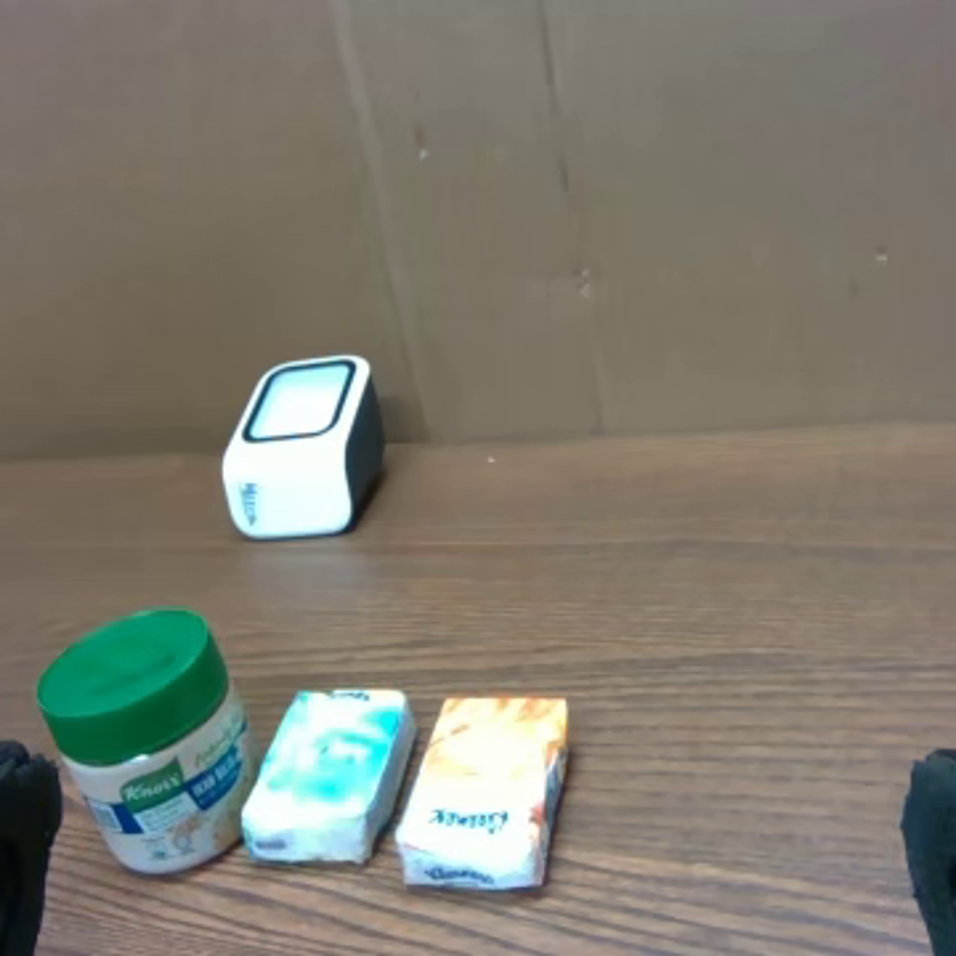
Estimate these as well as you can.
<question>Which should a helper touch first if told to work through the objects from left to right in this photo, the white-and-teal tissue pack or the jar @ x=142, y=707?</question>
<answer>The jar</answer>
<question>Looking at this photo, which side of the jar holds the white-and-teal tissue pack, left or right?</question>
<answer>Right</answer>
